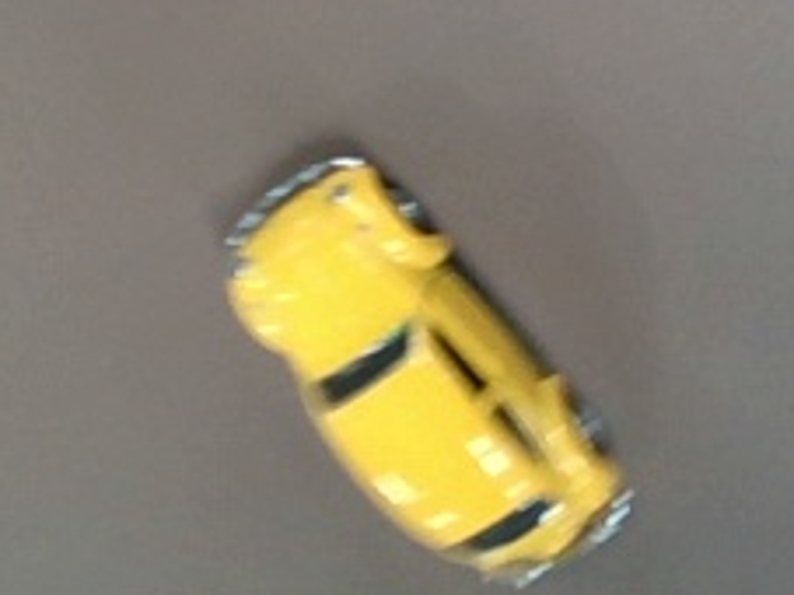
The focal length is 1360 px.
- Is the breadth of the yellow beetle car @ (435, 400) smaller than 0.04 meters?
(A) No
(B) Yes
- A
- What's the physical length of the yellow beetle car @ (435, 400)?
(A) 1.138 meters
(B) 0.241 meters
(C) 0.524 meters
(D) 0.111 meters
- D
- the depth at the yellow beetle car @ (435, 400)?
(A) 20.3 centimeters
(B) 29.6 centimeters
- B
